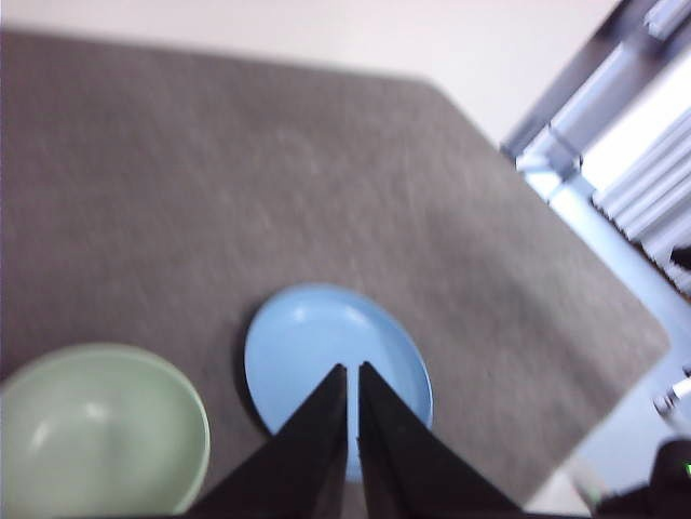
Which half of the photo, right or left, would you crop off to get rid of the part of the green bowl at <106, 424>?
Left
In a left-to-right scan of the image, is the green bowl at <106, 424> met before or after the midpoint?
Before
